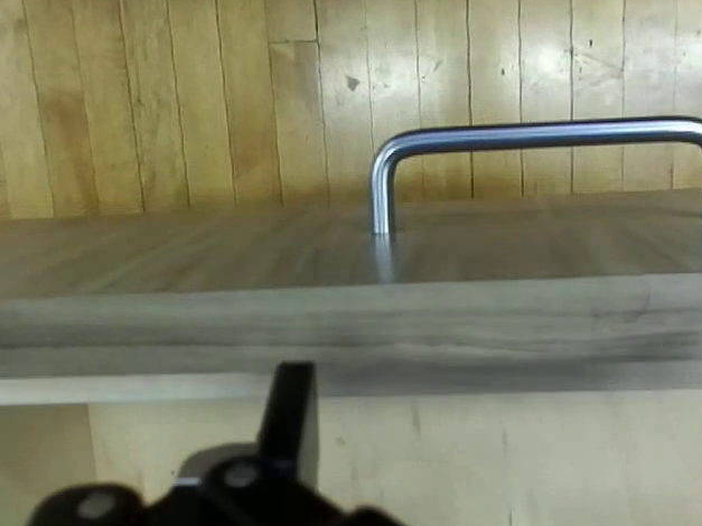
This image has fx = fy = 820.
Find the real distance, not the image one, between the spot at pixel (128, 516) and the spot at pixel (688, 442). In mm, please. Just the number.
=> 238
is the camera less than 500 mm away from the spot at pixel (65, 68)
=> No
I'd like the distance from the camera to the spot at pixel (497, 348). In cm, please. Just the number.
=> 17.9
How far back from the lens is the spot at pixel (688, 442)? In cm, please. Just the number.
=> 28.8
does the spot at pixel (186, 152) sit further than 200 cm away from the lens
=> No
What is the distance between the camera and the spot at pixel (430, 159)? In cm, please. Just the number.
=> 98.5
